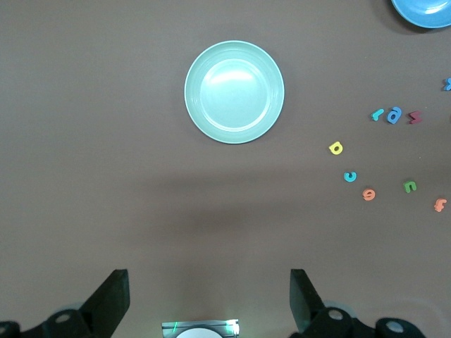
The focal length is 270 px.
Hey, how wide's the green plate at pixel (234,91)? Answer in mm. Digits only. 199
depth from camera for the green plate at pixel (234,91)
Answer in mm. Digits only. 556
